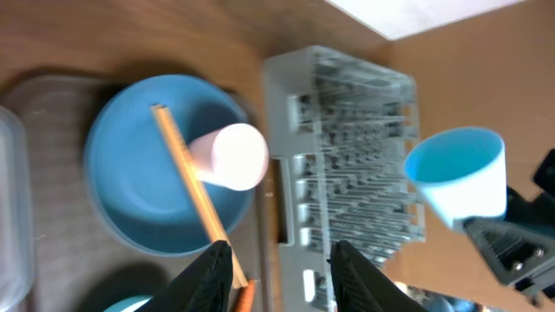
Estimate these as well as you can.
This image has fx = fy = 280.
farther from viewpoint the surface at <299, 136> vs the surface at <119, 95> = surface at <299, 136>
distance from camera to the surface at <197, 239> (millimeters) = 339
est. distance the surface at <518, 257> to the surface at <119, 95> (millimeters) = 388
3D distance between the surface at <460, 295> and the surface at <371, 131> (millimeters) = 579
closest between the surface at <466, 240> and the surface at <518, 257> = surface at <518, 257>
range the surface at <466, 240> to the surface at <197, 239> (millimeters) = 819
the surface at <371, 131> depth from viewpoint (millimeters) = 747
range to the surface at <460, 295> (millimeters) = 841
